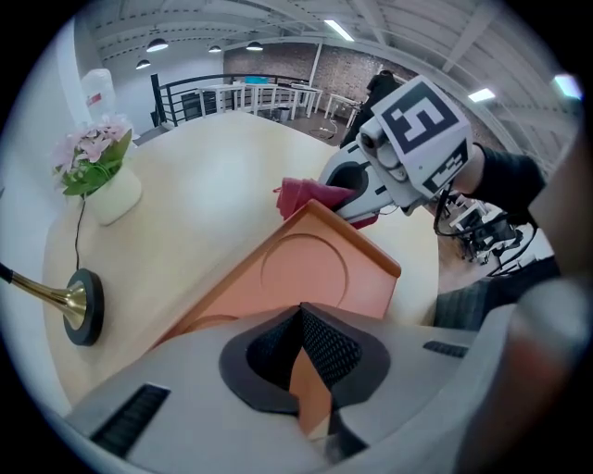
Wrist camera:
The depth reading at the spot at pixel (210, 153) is 31.2 centimeters.
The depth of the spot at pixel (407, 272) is 23.5 centimeters.
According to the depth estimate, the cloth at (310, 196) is 15.7 centimeters from the camera.
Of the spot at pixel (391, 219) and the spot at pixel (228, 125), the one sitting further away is the spot at pixel (228, 125).
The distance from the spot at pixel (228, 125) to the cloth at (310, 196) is 54.8 centimeters.
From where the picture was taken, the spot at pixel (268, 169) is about 31.0 centimeters away.
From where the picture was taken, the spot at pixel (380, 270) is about 13.8 centimeters away.
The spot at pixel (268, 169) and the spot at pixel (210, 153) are 18.0 centimeters apart.
